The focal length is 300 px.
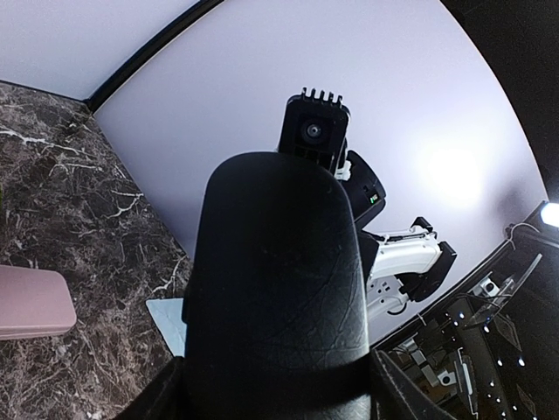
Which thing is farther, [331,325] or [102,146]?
[102,146]

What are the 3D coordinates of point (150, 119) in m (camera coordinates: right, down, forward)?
(-0.318, -0.239, 0.717)

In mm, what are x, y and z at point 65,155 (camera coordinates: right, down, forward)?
(-381, -103, 457)

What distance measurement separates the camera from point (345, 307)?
0.301 feet

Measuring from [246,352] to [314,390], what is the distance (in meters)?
0.023

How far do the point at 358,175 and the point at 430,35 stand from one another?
65.2 cm

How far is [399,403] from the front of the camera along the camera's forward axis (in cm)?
6.1

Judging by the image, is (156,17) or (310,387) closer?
(310,387)

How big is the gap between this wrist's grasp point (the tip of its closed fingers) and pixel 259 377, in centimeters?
1.9

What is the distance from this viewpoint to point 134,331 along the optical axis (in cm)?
37.2

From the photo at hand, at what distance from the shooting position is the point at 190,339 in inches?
3.32

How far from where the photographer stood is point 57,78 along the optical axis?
0.515 meters

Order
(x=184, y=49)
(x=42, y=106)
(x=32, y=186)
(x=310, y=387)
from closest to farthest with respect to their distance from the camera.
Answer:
(x=310, y=387) → (x=32, y=186) → (x=42, y=106) → (x=184, y=49)

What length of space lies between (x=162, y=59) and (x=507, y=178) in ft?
3.261

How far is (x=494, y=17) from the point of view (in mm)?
1447

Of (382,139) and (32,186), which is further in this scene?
(382,139)

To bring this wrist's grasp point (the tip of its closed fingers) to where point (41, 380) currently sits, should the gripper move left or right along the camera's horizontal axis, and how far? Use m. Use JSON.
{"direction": "left", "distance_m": 0.229}

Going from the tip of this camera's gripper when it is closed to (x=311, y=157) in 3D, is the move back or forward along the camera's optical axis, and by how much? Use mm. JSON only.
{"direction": "forward", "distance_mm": 79}

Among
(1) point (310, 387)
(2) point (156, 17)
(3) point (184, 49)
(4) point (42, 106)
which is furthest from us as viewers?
(3) point (184, 49)

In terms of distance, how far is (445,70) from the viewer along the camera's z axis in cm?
62.8

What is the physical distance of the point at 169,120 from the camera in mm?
713

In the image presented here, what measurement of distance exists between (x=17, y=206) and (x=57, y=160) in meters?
0.159

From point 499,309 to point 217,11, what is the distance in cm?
101.6

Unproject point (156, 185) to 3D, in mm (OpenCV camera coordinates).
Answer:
(-300, -65, 739)

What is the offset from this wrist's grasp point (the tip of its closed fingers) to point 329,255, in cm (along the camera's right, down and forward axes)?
(1.7, -3.9, 0.7)

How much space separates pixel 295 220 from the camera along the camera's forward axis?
10.4 centimetres
